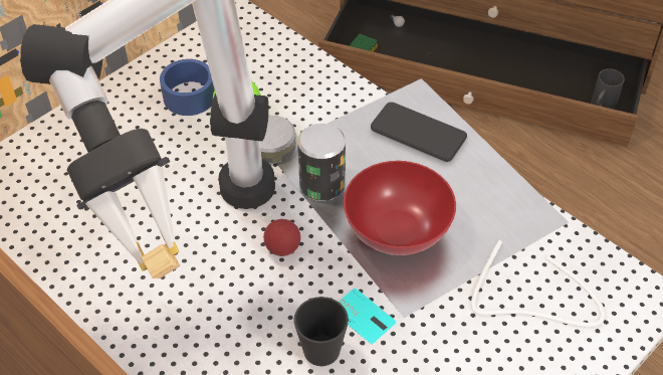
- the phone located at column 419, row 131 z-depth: 5 feet
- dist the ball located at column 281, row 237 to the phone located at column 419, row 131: 1 foot
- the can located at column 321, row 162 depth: 5 feet
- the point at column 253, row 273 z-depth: 5 feet
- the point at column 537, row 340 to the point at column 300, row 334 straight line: 1 foot
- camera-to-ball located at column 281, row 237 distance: 5 feet
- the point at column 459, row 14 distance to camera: 9 feet
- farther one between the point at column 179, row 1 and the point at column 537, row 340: the point at column 537, row 340
